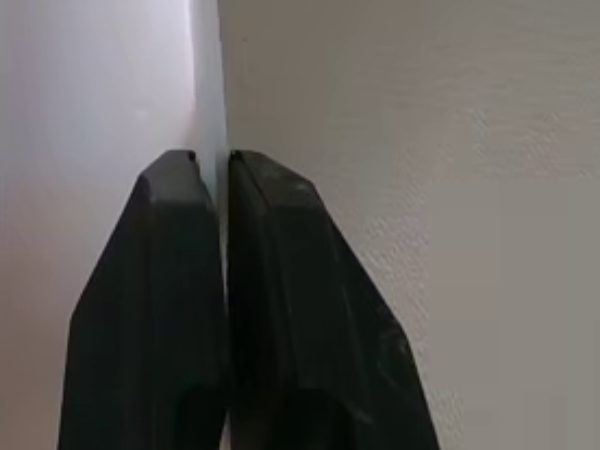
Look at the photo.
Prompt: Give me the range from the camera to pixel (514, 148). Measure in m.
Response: It's roughly 0.138 m from the lens.

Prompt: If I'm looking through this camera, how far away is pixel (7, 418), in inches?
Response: It's roughly 5.4 in from the lens.

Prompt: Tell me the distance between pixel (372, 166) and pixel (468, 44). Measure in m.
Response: roughly 0.026 m

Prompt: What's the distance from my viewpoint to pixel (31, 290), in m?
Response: Approximately 0.142 m.

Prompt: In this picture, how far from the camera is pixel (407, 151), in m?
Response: I'd say 0.134 m.

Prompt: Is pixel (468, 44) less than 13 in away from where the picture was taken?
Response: yes

